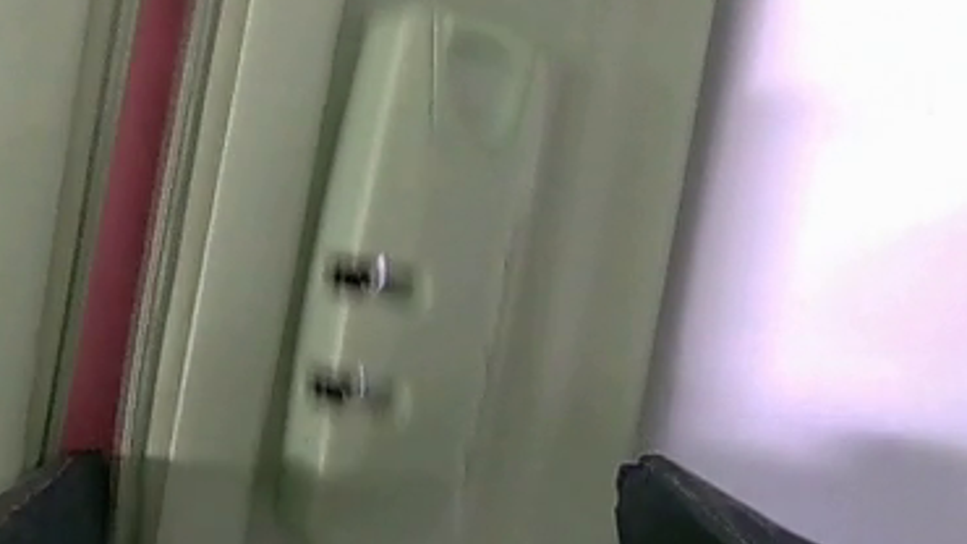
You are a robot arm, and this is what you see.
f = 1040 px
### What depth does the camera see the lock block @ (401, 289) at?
6.0 in

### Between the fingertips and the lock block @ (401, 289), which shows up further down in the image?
the fingertips

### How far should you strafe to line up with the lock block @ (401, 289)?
right 0.4 in

